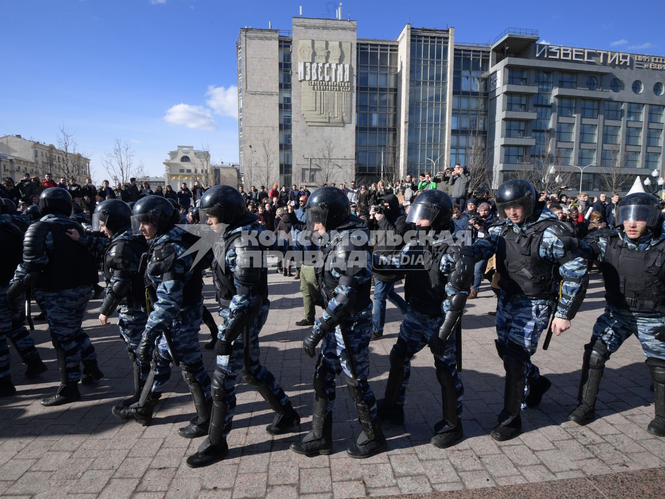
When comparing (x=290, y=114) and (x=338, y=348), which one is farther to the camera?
(x=290, y=114)

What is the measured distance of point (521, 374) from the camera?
3.50 meters

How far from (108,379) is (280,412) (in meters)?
2.57

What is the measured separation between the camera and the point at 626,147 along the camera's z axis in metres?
48.9

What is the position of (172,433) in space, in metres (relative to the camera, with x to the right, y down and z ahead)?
(-1.49, 1.71, 3.58)

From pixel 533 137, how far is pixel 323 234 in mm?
52475

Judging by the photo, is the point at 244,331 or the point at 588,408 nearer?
the point at 244,331

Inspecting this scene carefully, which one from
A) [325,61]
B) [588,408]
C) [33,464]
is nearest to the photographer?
[33,464]

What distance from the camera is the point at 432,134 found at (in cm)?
4840

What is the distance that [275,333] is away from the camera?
6.48 metres

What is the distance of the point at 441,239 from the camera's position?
3409 millimetres

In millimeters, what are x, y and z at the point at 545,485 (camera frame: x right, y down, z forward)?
(1561, 1731, 2893)

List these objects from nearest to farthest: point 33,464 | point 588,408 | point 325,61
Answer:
point 33,464
point 588,408
point 325,61

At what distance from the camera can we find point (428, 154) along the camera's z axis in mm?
48479

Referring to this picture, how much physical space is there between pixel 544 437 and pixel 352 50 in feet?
158

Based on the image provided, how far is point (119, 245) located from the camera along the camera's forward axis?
12.2 feet

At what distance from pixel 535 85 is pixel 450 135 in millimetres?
11139

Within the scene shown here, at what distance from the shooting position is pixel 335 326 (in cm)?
307

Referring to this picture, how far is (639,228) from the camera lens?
140 inches

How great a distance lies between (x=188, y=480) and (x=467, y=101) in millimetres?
53105

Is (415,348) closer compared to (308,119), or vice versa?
(415,348)

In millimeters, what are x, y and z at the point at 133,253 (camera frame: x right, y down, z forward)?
(-1935, 44, 3722)

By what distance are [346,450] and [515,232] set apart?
8.12 feet
